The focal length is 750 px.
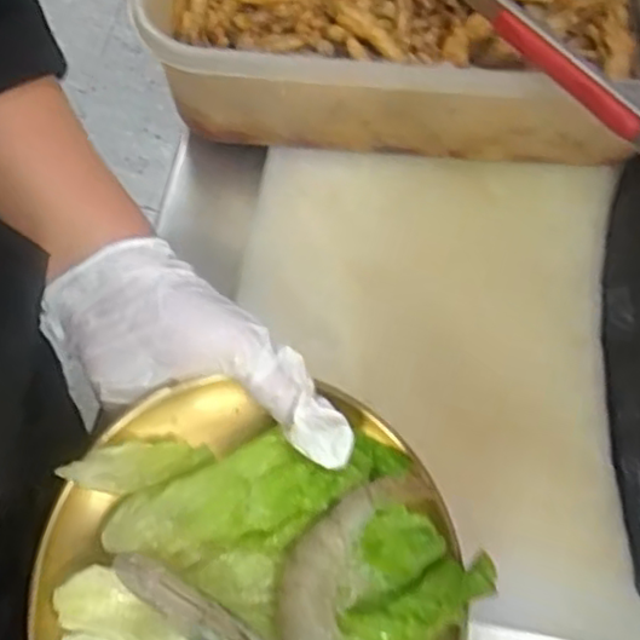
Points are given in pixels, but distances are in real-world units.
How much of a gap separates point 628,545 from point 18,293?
0.343 metres

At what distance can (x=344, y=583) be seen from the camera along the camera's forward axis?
0.312 meters

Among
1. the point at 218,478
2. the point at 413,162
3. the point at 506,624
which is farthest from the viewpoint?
the point at 413,162

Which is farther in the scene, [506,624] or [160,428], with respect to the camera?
[506,624]

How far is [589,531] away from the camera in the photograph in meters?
0.437

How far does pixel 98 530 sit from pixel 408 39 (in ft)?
1.130

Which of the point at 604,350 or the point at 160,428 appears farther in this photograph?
the point at 604,350

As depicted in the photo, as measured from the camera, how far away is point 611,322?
467 mm

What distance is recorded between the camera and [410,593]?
327mm

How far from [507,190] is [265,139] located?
0.160 metres

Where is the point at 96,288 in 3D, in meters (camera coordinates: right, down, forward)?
(-0.100, -0.016, 0.330)

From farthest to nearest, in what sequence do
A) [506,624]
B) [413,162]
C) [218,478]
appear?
[413,162] → [506,624] → [218,478]

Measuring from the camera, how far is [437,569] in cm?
32.8

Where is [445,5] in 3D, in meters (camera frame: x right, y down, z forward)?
(0.086, -0.217, 0.493)

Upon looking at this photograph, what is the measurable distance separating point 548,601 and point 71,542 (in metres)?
0.250

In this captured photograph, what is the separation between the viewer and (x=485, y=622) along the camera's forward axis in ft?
1.439

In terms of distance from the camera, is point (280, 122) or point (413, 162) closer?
point (280, 122)

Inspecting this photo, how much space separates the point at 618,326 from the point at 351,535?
0.775 feet

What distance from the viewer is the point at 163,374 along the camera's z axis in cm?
33.4

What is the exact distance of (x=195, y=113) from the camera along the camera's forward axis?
1.461ft

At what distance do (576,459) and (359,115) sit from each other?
227 millimetres

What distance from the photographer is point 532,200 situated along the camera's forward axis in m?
0.486

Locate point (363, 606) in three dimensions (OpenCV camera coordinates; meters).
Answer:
(0.016, 0.108, 0.323)
